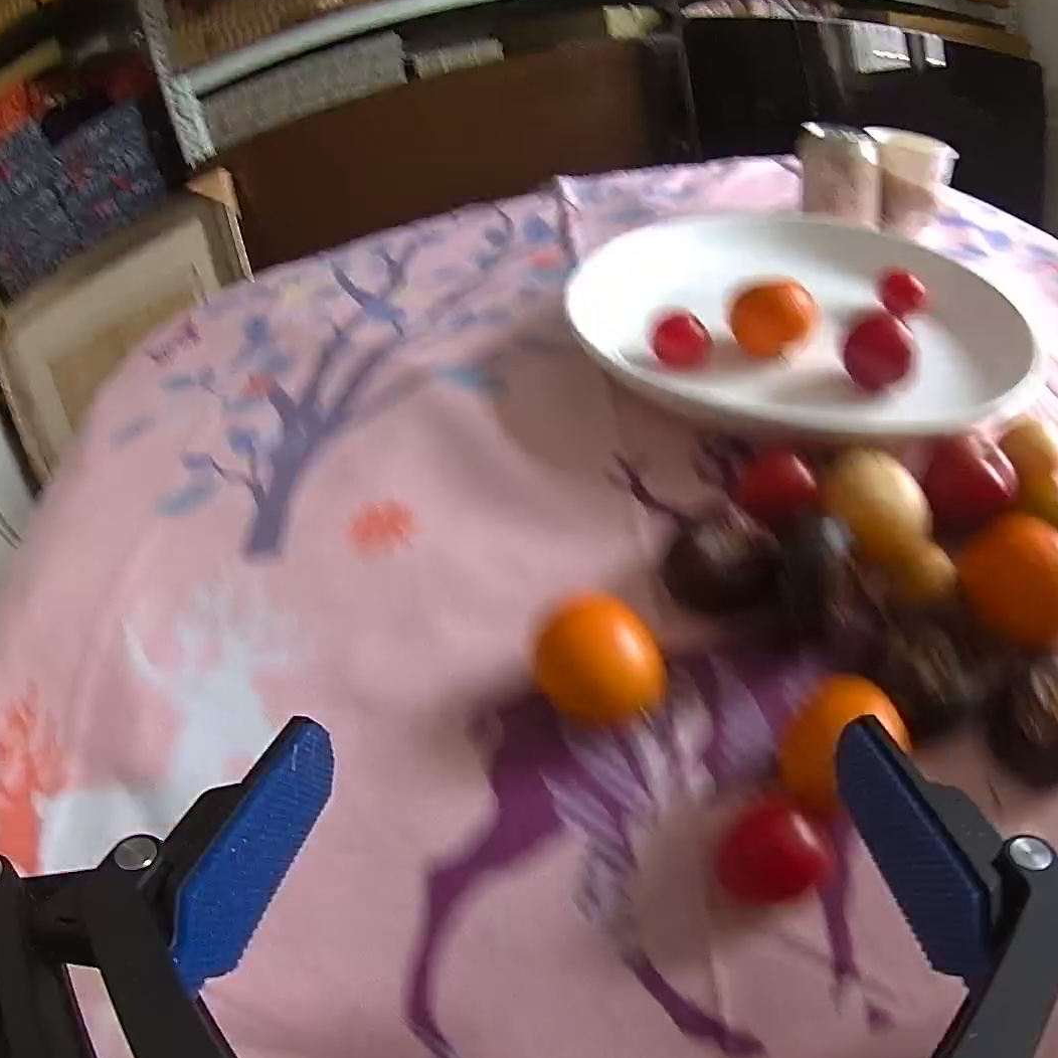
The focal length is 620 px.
Grasp planning: width of the orange seen at (599, 663), in millimetres?
=> About 36 mm
Is the red tomato seen at (772, 854) farther from the camera than the orange seen at (599, 663), or is it the other way around?
=> The orange
What's the distance from my viewpoint to the white plate seen at (974, 372), in millimetres?
=> About 270 mm
